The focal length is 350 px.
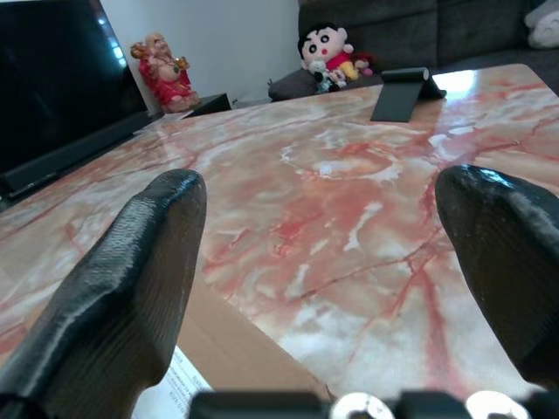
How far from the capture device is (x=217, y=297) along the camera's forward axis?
287mm

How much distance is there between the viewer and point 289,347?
0.738ft

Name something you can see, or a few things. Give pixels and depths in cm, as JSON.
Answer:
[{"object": "cardboard", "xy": [228, 341], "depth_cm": 24.2}]

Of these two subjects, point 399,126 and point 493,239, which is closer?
point 493,239

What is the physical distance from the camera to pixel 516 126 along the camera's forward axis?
418 millimetres

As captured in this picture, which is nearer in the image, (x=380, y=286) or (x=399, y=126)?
(x=380, y=286)

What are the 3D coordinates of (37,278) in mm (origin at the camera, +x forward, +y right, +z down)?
(397, -266, 85)

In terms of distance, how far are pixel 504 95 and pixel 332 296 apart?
1.481ft

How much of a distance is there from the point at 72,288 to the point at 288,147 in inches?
19.86

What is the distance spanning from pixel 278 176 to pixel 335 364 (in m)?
0.29

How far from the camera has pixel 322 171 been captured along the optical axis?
44.3 centimetres

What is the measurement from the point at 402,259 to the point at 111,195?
48.5cm

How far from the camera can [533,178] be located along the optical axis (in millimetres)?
318

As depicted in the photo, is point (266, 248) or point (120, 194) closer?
point (266, 248)

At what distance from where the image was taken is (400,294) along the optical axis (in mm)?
239

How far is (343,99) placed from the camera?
717 mm

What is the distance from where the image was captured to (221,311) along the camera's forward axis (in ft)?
0.89

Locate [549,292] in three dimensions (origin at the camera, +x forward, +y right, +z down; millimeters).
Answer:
(62, 49, 16)
